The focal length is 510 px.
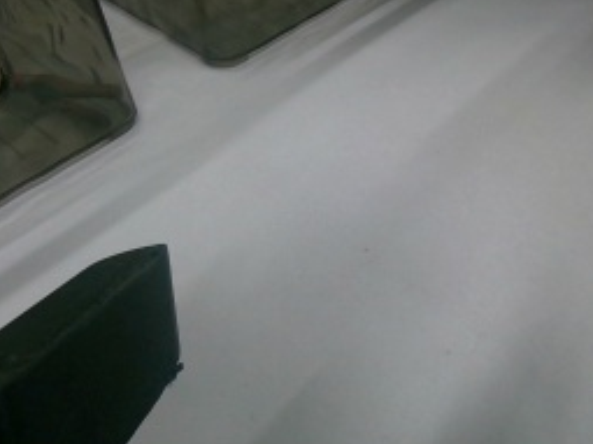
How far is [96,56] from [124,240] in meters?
0.058

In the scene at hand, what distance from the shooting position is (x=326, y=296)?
0.146 metres

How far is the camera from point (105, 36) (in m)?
0.167

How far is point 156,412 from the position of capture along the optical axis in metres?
0.129

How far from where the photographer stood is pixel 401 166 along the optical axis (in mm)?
177

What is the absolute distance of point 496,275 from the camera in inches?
5.79

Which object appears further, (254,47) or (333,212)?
(254,47)

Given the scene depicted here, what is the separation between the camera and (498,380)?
0.419 feet

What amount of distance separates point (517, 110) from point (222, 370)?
0.148 m

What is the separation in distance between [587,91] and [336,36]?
4.40 inches

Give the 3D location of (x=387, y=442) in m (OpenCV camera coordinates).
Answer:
(0.022, 0.054, 0.121)

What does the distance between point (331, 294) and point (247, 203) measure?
1.71 inches

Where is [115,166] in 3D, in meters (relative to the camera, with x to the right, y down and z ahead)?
(-0.060, -0.019, 0.181)

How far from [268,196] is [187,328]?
0.051 meters

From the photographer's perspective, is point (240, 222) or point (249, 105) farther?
point (249, 105)

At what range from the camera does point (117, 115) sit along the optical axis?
7.25 inches

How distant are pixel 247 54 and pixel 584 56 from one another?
5.94 inches

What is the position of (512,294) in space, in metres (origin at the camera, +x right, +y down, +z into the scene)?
(0.064, 0.022, 0.143)

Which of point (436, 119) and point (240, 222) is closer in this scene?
point (240, 222)

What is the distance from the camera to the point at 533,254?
151 millimetres

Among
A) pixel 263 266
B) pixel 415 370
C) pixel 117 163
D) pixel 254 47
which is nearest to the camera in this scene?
pixel 415 370

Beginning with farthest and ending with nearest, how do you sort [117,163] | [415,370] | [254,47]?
[254,47] → [117,163] → [415,370]

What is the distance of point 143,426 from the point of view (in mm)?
128
